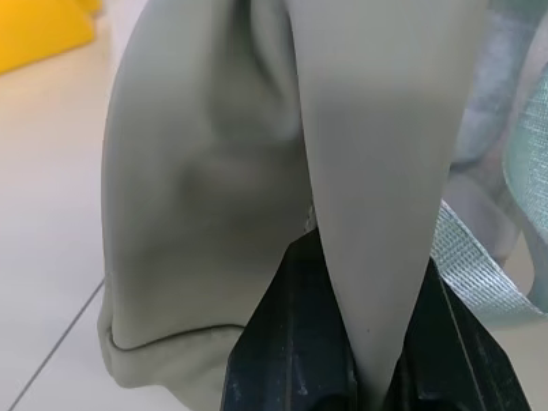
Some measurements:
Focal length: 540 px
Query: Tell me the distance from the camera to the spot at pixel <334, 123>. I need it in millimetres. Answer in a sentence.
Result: Seen from the camera, the spot at pixel <334, 123> lies at a depth of 62 mm.
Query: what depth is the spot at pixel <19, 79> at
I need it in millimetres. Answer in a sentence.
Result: In this image, the depth of the spot at pixel <19, 79> is roughly 372 mm.
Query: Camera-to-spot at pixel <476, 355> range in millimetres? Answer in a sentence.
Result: The spot at pixel <476, 355> lies at roughly 61 mm from the camera.
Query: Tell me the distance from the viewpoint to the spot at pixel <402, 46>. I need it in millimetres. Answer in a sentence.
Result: The picture puts the spot at pixel <402, 46> at a depth of 61 mm.
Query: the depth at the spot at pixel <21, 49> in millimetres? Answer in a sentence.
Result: Measured from the camera, the spot at pixel <21, 49> is 368 mm away.
